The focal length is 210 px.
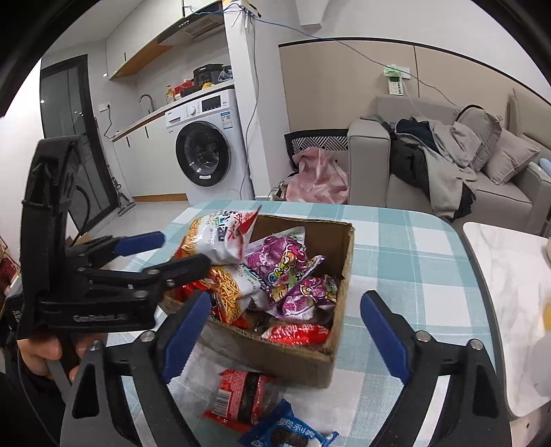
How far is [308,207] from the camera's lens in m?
0.479

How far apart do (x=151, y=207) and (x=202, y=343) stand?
216.4 cm

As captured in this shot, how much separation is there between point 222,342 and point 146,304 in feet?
0.338

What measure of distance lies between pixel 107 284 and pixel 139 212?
2.307 metres

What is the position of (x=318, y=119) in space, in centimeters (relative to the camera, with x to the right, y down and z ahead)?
(25.7, -93.4, 146.1)

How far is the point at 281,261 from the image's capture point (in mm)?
226

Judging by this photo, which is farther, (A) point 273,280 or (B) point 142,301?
(A) point 273,280

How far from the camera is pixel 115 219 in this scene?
184.7 cm

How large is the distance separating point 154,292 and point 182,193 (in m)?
1.911

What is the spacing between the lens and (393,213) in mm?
413

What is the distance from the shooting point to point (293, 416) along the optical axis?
145 millimetres

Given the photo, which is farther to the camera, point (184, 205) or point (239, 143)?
point (184, 205)

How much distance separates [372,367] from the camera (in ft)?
0.604

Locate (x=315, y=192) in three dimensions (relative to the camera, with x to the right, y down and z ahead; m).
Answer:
(0.196, -0.298, 1.356)

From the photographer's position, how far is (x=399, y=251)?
322 millimetres

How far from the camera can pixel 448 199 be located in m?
0.699

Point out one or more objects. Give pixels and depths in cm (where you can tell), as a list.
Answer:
- box (341,248): 23.9 cm
- blue cookie pack (289,433)
